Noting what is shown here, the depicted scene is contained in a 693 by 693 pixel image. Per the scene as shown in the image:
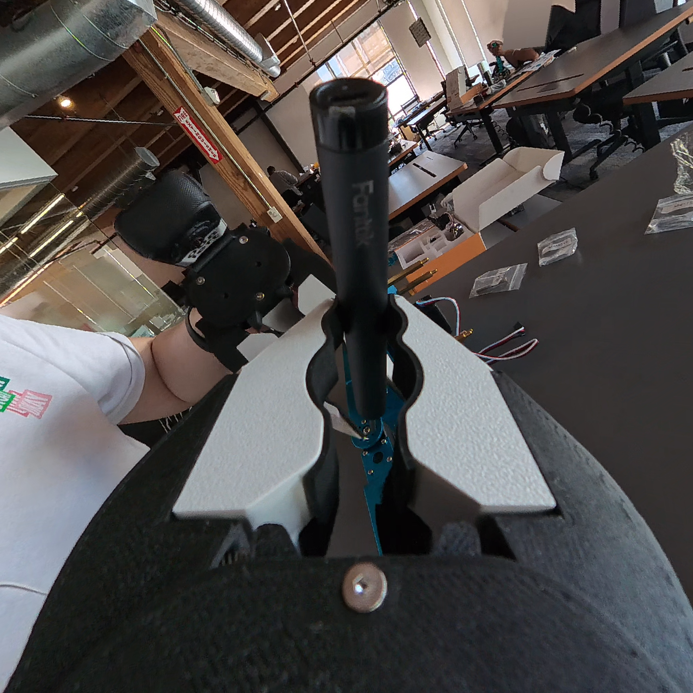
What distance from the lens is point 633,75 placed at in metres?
1.860

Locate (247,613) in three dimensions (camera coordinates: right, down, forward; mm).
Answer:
(-13, 34, 50)

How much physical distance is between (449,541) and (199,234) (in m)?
0.198

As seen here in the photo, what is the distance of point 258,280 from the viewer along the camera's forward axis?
0.251 m

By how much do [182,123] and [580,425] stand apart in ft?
12.051

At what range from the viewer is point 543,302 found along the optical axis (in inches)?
13.29

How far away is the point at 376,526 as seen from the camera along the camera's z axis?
0.203m

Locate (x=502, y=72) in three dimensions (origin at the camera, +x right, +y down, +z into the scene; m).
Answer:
(1.610, -2.818, 3.546)

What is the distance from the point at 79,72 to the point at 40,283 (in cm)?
144.8

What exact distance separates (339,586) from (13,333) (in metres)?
0.426

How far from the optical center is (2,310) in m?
2.455

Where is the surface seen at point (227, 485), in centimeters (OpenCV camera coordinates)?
(-2.1, 2.5, 7.1)

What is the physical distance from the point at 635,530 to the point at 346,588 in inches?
1.88

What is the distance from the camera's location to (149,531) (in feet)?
0.211

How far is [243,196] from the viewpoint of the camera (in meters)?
3.313

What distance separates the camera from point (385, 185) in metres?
0.088

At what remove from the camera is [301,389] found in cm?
9.1

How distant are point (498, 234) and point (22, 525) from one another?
1385mm
